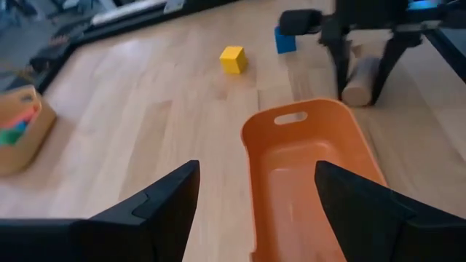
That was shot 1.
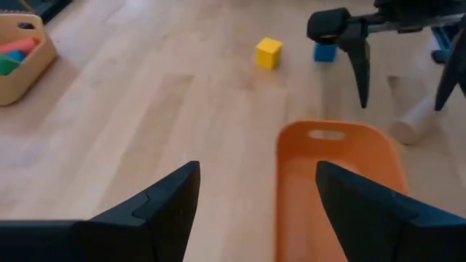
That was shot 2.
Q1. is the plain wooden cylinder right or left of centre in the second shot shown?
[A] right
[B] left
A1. [A] right

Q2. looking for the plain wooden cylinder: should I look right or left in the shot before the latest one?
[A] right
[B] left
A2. [A] right

